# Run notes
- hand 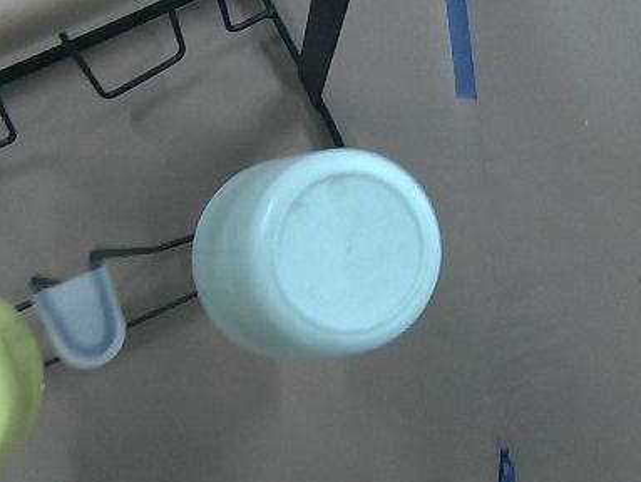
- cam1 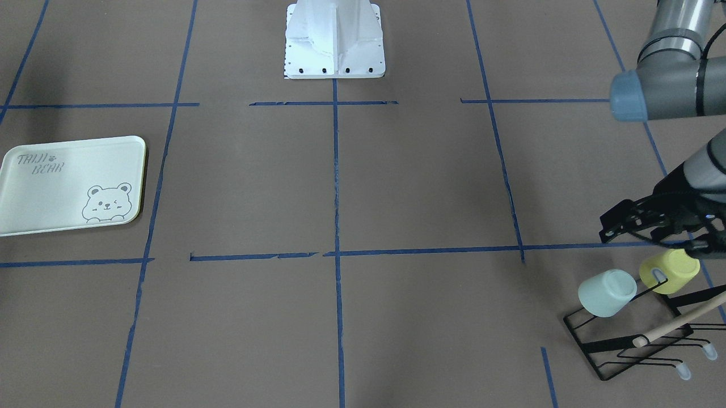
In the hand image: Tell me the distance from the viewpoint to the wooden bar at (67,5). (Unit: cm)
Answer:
roughly 19.4 cm
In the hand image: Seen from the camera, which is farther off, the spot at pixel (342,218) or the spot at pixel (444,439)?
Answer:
the spot at pixel (444,439)
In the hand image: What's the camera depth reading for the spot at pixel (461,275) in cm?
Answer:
roughly 38.2 cm
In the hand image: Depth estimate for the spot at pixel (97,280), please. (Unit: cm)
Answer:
roughly 21.1 cm
